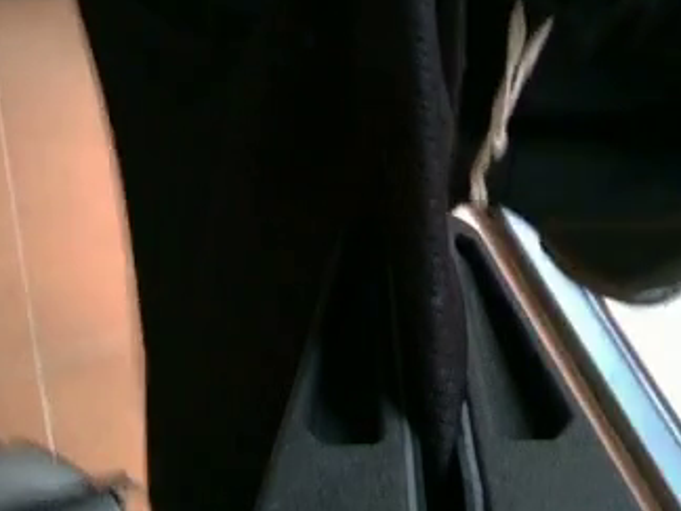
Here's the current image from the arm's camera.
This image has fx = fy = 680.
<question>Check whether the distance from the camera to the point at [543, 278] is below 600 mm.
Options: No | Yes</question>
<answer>No</answer>
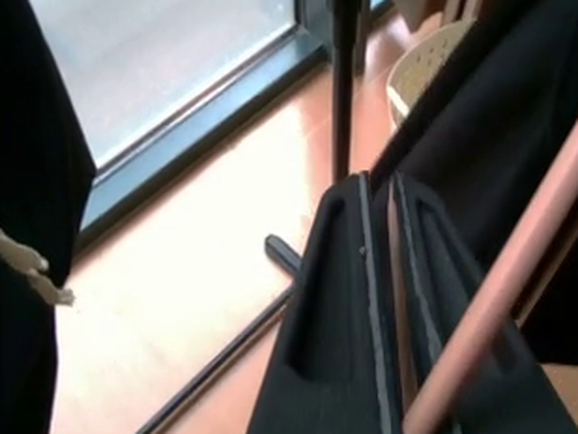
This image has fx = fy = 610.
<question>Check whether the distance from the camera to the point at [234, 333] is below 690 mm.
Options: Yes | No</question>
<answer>No</answer>
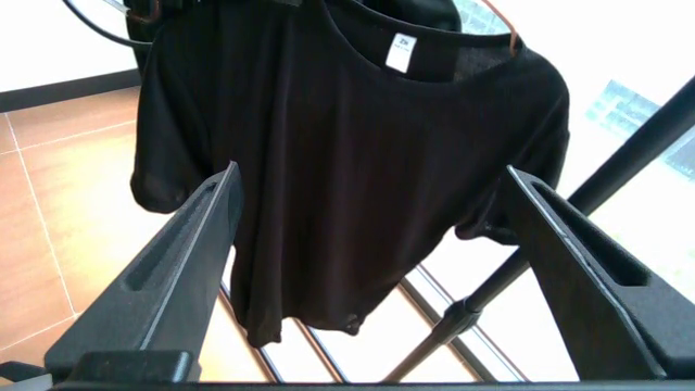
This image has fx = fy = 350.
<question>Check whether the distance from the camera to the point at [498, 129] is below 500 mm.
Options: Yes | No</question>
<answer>Yes</answer>
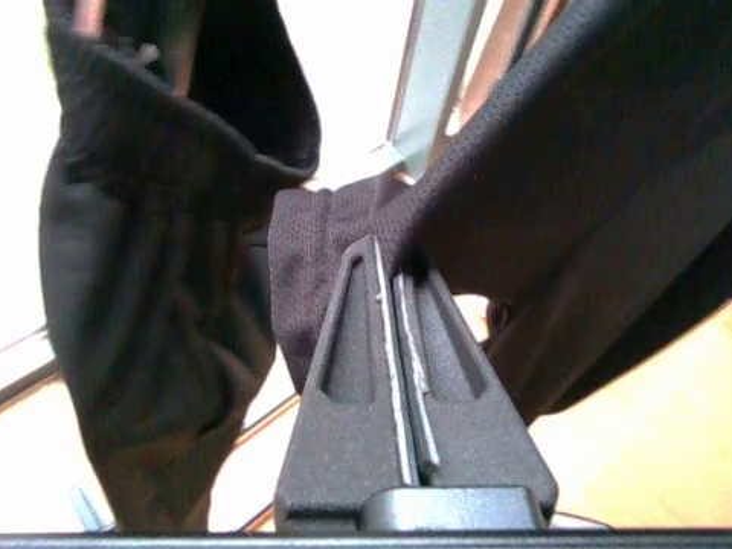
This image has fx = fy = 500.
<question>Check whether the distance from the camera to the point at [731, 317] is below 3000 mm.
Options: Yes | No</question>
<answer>Yes</answer>
